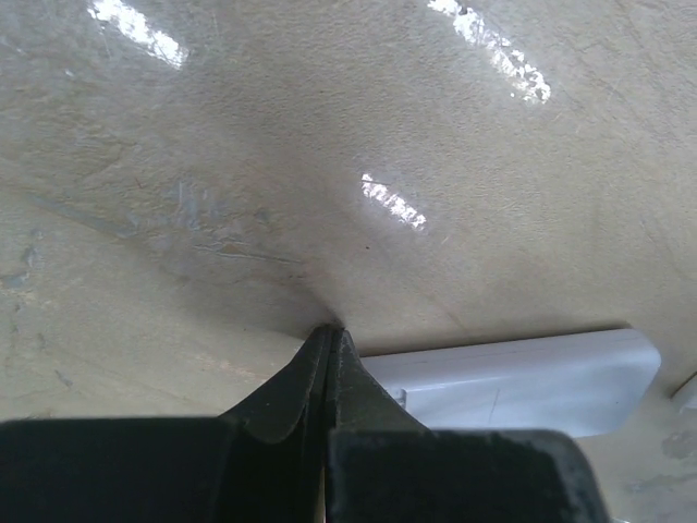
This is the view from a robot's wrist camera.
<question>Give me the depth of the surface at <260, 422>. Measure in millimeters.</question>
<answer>It's about 71mm away.</answer>
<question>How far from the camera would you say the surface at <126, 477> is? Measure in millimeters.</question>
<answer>31mm from the camera.</answer>
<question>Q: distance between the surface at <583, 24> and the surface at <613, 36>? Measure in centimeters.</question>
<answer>My estimate is 0.9cm.</answer>
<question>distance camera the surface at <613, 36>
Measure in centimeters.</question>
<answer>10.1cm from the camera.</answer>
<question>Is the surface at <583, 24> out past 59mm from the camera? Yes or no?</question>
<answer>Yes.</answer>
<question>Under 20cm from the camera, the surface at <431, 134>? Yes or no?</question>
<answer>Yes.</answer>
